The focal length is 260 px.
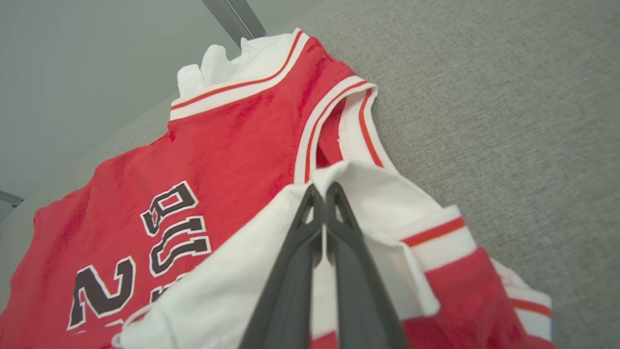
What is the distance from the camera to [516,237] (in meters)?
0.11

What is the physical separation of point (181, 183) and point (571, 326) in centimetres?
22.7

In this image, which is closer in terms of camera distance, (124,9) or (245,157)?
(245,157)

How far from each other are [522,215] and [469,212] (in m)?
0.02

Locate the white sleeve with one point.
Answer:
[230,275]

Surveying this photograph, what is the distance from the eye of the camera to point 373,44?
0.19m

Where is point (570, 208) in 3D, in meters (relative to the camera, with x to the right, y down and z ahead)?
(0.108, 0.014, 0.102)

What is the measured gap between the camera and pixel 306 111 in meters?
0.17

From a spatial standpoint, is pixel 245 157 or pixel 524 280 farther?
pixel 245 157

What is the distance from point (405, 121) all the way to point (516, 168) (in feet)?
0.20

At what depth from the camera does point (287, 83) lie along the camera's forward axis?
0.19 m

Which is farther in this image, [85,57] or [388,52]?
[85,57]

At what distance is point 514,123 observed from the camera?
0.412 feet

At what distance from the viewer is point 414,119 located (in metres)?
0.15

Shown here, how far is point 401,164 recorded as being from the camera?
5.53 inches

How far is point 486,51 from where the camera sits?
0.15 m

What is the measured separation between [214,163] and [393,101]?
135 mm

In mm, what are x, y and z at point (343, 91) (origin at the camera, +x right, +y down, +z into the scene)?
(21, -52, 160)
